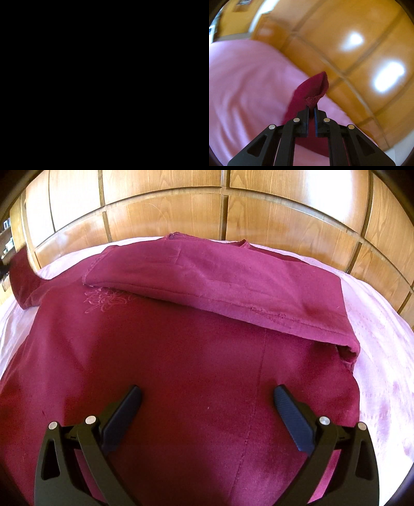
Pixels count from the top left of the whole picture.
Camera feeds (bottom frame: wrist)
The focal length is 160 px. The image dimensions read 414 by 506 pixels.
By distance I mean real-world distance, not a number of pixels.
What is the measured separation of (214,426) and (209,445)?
0.013m

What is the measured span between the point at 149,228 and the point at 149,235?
0.070 feet

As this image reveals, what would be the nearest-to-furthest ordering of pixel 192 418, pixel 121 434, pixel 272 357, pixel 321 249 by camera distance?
pixel 121 434, pixel 192 418, pixel 272 357, pixel 321 249

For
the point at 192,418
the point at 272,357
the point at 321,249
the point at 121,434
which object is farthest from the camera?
the point at 321,249

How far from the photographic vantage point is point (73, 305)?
15.4 cm

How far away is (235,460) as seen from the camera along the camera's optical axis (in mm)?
75

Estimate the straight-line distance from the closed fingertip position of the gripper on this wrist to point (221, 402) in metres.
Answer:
0.031

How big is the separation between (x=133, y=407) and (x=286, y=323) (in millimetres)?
128

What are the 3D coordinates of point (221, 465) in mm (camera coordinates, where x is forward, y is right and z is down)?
(73, 10, 73)

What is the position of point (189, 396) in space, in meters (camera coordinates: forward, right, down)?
(0.101, -0.010, 0.036)

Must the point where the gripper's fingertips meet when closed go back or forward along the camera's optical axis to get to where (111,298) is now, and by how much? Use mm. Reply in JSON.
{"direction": "forward", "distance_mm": 32}

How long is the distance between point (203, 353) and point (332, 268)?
0.404 m

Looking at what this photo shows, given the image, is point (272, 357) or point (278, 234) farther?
point (278, 234)

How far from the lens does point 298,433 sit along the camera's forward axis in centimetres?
6.7

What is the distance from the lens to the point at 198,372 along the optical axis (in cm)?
11.2

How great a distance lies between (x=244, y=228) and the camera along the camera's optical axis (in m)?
0.302

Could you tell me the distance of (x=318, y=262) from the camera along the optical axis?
0.278 m

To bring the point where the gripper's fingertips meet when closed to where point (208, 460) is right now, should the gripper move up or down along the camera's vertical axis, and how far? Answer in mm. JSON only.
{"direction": "down", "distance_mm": 33}

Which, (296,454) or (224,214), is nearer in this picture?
(296,454)

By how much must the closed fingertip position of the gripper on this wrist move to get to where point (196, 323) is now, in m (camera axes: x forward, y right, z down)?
(0.010, -0.009, -0.052)

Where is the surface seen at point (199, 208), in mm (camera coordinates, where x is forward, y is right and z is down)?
(289, -14, -324)

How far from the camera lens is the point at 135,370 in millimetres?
111

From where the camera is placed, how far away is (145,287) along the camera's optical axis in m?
0.149

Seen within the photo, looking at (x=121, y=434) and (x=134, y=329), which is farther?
(x=134, y=329)

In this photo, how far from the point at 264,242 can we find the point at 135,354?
1.242 ft

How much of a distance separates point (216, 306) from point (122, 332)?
8.7 centimetres

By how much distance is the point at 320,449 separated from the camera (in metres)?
0.042
